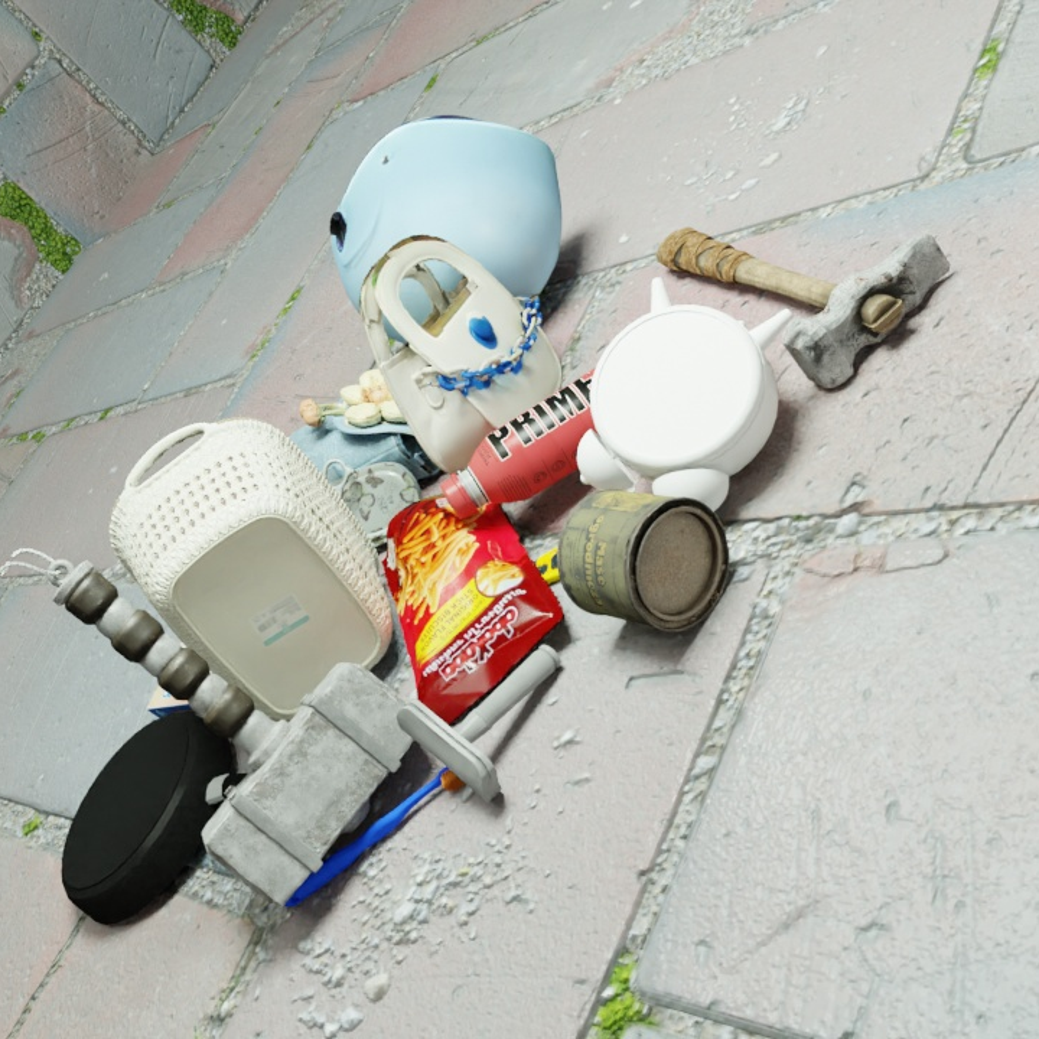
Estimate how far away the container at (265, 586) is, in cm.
111.0
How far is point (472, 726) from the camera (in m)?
0.919
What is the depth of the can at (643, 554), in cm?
89.7
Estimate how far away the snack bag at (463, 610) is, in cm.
106.4
